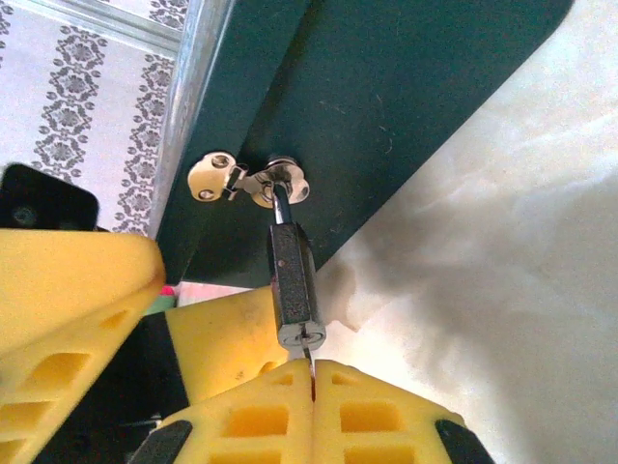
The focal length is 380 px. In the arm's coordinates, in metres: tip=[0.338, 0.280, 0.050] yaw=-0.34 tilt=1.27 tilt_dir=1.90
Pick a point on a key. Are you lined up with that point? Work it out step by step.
Key: at (309, 359)
Where the gripper would land if lowered vertically: (311, 379)
Gap right in the picture ≈ 0.004 m
Gap up in the picture ≈ 0.004 m
Picture right, in the arm's axes = (cos(yaw), sin(yaw)) = (cos(-0.34), sin(-0.34)) = (0.943, -0.333)
Picture up, in the arm's axes = (-sin(yaw), cos(yaw)) = (0.333, 0.943)
Move = gap right × picture right + gap up × picture up = 0.004 × (0.943, -0.333) + 0.004 × (0.333, 0.943) = (0.005, 0.002) m
Goal = tip + move = (0.338, 0.280) + (0.005, 0.002) = (0.343, 0.282) m
Distance to move = √(0.005² + 0.002²) = 0.005 m
Lined up (within 0.02 m)? 0.005 < 0.02, so yes
